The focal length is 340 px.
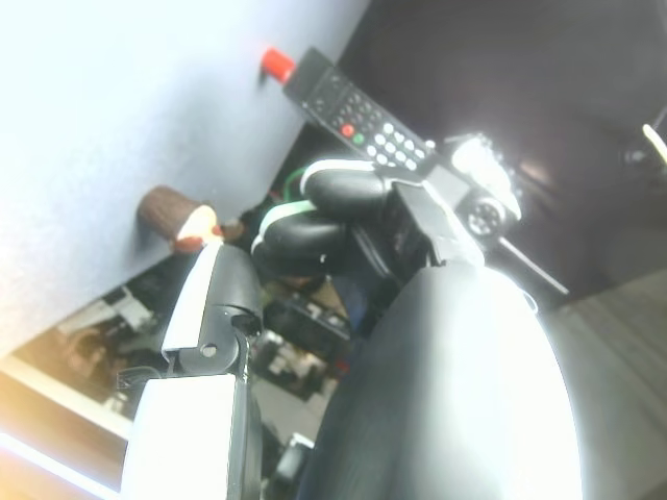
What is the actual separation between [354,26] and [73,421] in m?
0.823

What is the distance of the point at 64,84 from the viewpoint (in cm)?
19.9

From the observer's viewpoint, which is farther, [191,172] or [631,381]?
[631,381]

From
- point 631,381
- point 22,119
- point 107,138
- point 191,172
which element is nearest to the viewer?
point 22,119

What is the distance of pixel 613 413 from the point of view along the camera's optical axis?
4.280ft

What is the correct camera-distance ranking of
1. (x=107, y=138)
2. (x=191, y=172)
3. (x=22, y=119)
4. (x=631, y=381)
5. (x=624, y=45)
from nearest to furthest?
(x=22, y=119) → (x=107, y=138) → (x=191, y=172) → (x=624, y=45) → (x=631, y=381)

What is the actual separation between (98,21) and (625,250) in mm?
1033

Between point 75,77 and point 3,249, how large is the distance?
126mm

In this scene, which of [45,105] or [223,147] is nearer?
[45,105]

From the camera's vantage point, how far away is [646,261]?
0.832 meters

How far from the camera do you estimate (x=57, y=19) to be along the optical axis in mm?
173

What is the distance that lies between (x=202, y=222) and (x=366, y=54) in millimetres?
589

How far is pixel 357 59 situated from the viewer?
751mm

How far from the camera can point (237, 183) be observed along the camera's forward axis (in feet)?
1.900

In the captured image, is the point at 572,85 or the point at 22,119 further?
the point at 572,85

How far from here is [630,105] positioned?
663mm

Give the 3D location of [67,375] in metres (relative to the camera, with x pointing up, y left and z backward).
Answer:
(-0.161, 0.427, -0.498)

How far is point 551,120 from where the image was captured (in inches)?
28.33

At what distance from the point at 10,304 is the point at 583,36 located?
0.900 m

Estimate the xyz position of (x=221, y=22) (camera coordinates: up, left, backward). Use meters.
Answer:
(0.216, 0.120, -0.300)

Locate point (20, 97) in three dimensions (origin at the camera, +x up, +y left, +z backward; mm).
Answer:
(92, 182, -180)

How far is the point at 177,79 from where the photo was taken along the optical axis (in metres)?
0.293

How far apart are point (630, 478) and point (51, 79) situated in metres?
1.810
